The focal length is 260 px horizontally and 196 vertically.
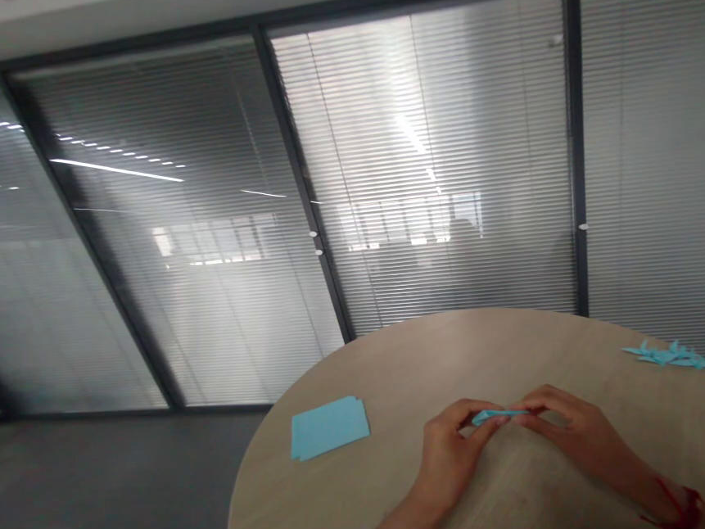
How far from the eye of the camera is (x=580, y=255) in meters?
0.85

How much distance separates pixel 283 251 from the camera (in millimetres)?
4648

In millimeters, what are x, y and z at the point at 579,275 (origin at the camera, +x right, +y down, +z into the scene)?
(945, 62, 887)

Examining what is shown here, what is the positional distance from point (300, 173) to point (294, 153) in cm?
10.2

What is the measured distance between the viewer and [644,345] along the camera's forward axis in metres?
0.41

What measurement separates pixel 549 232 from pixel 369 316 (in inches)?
39.78

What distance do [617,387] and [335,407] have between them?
51.6cm

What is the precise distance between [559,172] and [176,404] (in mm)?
2811

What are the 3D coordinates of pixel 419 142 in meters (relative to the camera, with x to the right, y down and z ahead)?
(0.792, -1.975, 3.124)

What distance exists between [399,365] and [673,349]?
59.8 cm

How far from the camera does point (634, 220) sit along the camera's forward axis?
0.76 metres

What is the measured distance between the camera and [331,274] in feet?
4.21

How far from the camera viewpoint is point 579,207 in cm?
83.5

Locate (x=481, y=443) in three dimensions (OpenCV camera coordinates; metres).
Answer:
(0.131, 0.255, 0.248)

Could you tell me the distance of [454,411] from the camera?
26.7 centimetres

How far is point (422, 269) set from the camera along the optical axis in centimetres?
194.9

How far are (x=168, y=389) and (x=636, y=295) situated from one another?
266.1 cm

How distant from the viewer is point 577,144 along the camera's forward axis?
2.593ft
